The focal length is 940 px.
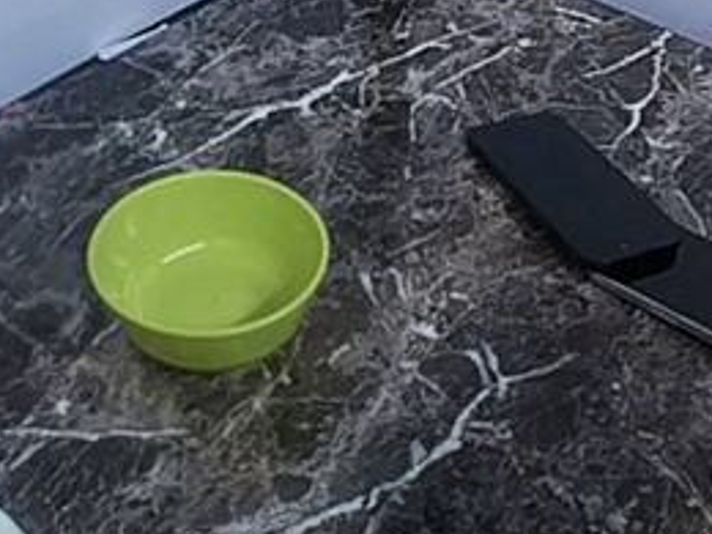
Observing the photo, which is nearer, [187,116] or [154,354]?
[154,354]

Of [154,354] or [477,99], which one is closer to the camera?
[154,354]

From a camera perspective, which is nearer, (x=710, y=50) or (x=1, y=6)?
(x=1, y=6)

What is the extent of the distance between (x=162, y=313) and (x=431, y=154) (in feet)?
0.68

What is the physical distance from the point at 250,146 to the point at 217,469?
0.782 feet

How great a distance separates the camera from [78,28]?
655 mm

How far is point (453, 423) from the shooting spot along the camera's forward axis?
0.43m

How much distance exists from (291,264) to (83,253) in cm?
12.4

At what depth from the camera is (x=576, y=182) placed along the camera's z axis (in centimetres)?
55.1

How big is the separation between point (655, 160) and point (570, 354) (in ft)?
0.61

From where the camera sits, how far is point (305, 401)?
44.0cm

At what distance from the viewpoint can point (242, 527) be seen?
1.274 ft

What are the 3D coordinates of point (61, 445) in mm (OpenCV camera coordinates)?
(-134, 82, 411)

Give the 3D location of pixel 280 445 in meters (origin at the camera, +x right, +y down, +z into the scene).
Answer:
(-0.033, 0.081, 0.421)

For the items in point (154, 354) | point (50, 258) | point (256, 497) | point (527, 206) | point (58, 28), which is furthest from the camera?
point (58, 28)

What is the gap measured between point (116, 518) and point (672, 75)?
507mm

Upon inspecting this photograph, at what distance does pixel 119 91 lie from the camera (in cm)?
62.0

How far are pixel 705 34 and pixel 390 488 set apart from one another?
55.6cm

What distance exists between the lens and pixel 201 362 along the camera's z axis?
0.42 m

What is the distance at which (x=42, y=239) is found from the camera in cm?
50.9

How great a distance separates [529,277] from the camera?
50.7 cm

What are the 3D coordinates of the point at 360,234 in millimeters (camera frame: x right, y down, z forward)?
(2, -18, 525)

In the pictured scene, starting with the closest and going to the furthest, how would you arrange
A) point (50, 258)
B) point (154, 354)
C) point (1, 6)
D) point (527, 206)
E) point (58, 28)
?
point (154, 354) → point (50, 258) → point (527, 206) → point (1, 6) → point (58, 28)
